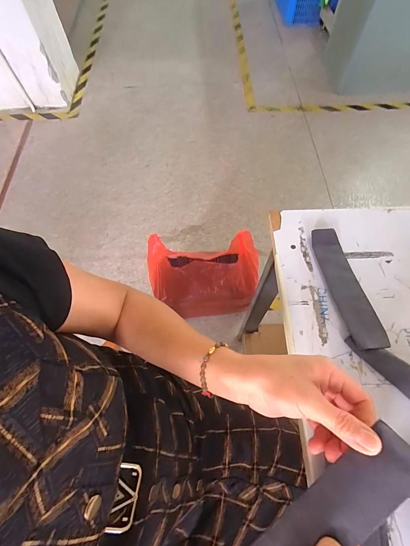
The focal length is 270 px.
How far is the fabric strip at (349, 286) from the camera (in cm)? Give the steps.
Opposite edges: (315, 229), (375, 349)
Actual size ≈ 18.9 cm
Size in pixels = sqrt((375 - 315)^2 + (349 - 229)^2) = 134 px
Distance = focal length * actual size / size in pixels = 270 * 18.9 / 134 = 38.1 cm
